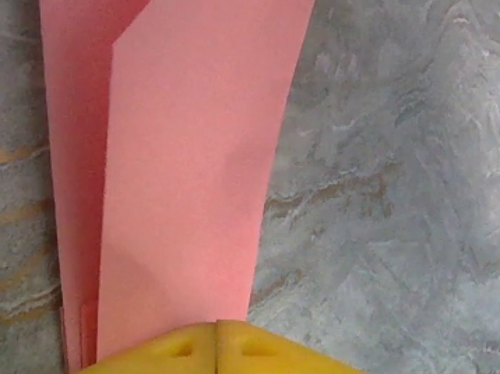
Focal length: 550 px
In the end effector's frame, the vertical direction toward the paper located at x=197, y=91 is up.
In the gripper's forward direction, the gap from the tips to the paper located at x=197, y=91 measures 1.8 centimetres.
